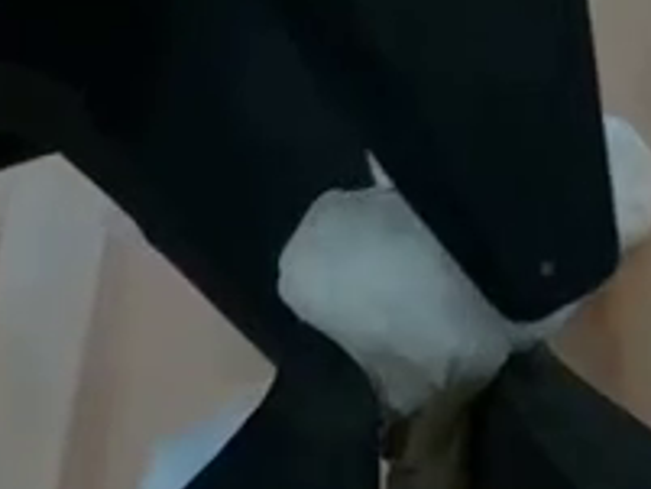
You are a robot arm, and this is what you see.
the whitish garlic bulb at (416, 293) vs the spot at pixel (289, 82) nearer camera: The whitish garlic bulb at (416, 293)
